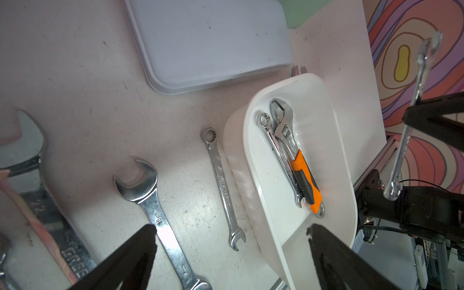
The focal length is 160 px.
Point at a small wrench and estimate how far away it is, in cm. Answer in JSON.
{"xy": [210, 140], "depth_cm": 19.4}
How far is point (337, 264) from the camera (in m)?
0.071
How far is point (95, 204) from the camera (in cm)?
13.9
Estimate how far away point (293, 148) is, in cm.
26.0
